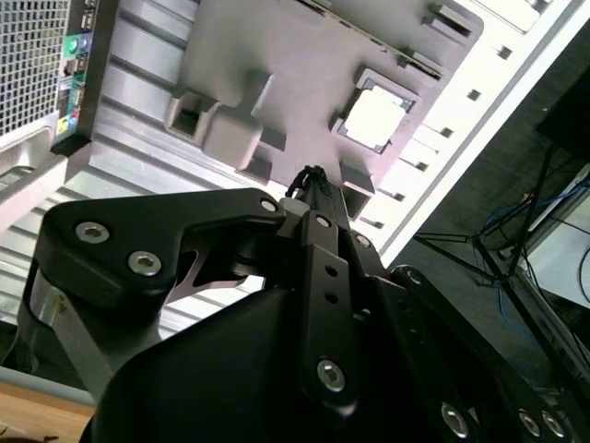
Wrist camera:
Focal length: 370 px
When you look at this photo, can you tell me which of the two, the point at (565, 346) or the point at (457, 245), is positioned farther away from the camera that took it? the point at (457, 245)
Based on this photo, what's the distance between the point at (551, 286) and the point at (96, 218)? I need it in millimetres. approximately 1640 mm
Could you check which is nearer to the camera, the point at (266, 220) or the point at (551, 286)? the point at (266, 220)
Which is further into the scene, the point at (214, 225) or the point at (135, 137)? the point at (135, 137)
